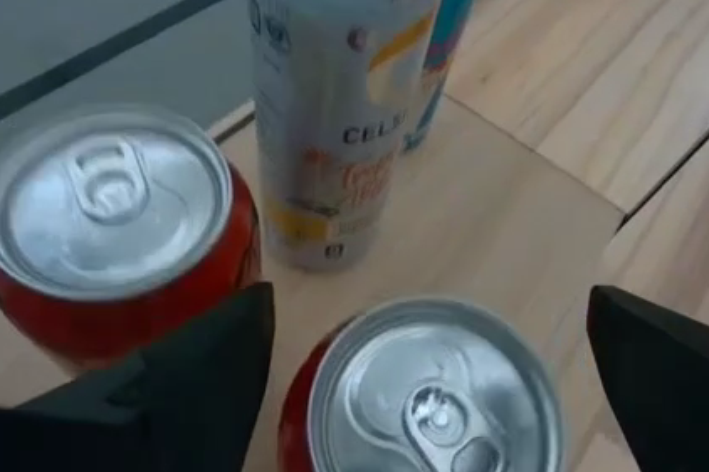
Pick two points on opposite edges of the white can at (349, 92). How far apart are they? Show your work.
Physical size ≈ 5.5 cm
Edges: (254, 92), (417, 92)
Size in the image = 417 - 254 = 163 px
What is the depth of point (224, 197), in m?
0.131
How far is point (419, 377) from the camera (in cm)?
11.7
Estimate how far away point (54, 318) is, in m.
0.117
